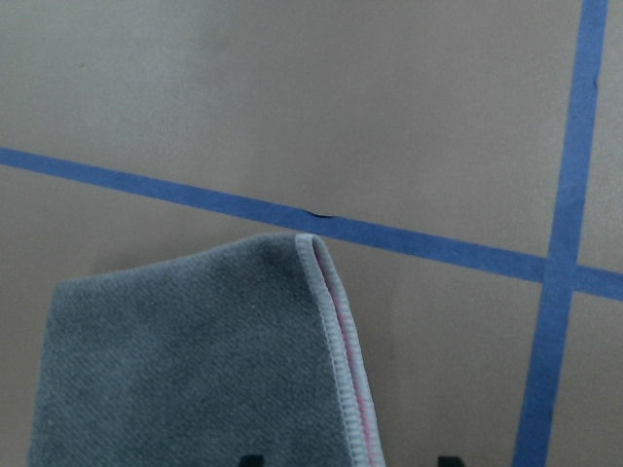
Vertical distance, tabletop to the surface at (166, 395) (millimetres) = 16
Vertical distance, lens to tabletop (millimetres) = 181
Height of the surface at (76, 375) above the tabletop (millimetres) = 18
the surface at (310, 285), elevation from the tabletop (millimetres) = 16
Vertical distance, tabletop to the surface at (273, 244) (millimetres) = 21
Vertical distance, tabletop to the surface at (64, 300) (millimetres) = 21
